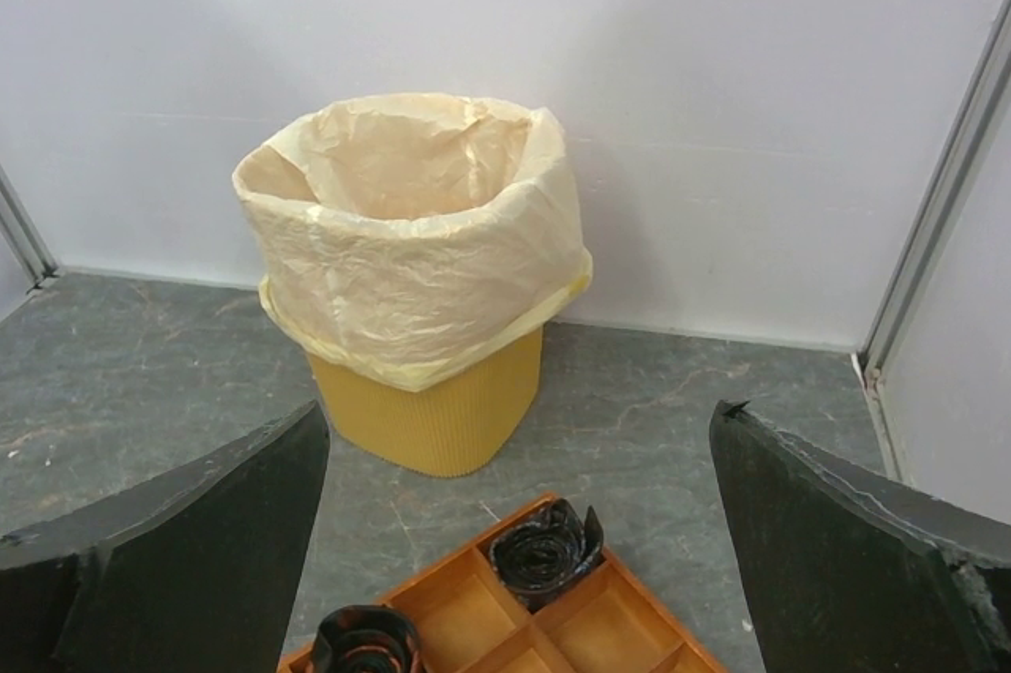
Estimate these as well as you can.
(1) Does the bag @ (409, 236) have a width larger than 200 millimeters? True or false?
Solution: True.
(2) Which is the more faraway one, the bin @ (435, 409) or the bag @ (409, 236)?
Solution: The bin.
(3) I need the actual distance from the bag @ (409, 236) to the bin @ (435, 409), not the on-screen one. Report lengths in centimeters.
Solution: 19.6 centimeters.
